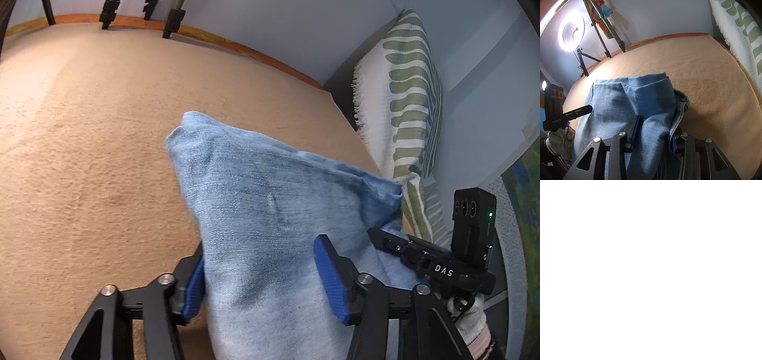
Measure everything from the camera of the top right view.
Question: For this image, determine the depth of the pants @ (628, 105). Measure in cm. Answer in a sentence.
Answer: Along the camera's viewing axis, the pants @ (628, 105) are 13.3cm out.

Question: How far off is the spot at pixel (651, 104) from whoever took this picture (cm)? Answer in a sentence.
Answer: Looking through the camera, the spot at pixel (651, 104) is about 10.3cm away.

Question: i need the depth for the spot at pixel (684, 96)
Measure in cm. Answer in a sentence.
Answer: The scene depth at the spot at pixel (684, 96) is 10.9cm.

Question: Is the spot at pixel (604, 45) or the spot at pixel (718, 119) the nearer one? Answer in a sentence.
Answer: The nearer to the camera, of the spot at pixel (604, 45) and the spot at pixel (718, 119), is the spot at pixel (718, 119).

